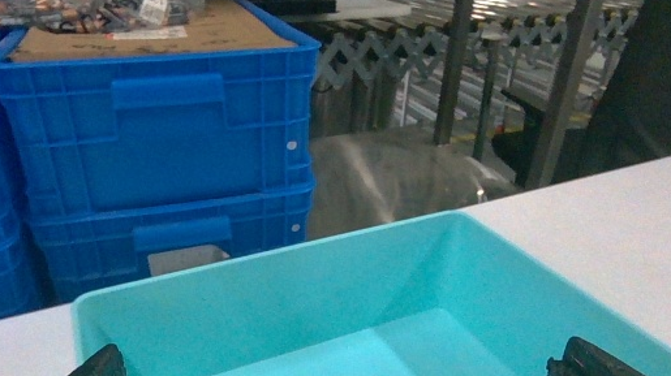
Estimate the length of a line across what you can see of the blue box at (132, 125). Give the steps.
Physical size ~ 29.8 cm
Endpoints: (20, 151), (311, 85)
Apparent size = sqrt((311 - 20)**2 + (151 - 85)**2) = 298 px
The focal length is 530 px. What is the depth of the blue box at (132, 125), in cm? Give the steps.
Depth = focal length * physical size / apparent size = 530 * 29.8 / 298 = 53.0 cm
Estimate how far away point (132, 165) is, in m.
0.541
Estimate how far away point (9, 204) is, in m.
0.514
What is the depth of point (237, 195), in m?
0.597
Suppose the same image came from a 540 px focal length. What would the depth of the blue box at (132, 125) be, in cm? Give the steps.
Depth = focal length * physical size / apparent size = 540 * 29.8 / 298 = 54.0 cm
